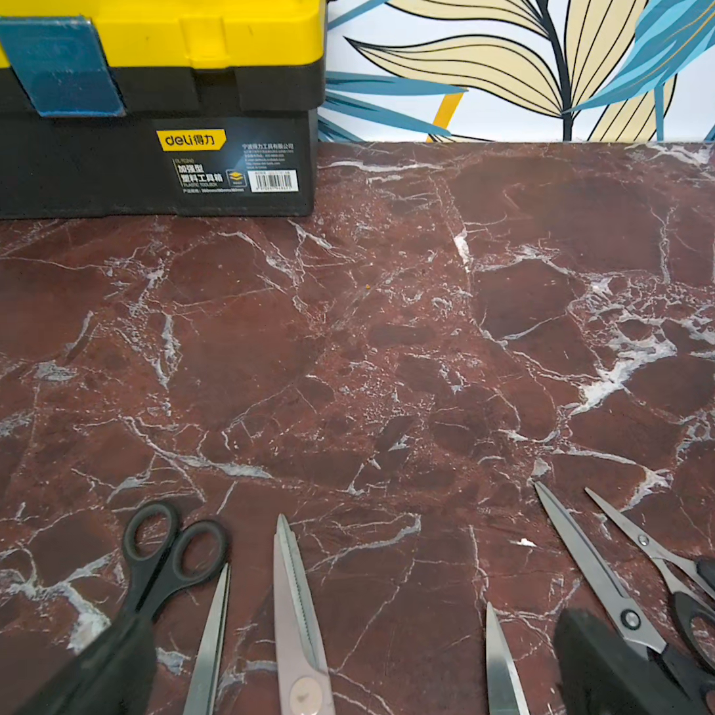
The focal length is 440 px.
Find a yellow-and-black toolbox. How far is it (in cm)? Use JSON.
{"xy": [67, 100], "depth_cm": 31.7}
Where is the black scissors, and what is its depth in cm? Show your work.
Location: (159, 579)
Opposite edges: (123, 551), (213, 576)
Apparent span = sqrt((213 - 123)**2 + (576 - 551)**2) = 93 px
Actual span ~ 5.7 cm
Depth = focal length * actual span / apparent span = 440 * 5.7 / 93 = 27.0 cm
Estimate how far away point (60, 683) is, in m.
0.072
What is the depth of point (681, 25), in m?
0.439
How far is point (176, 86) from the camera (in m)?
0.311
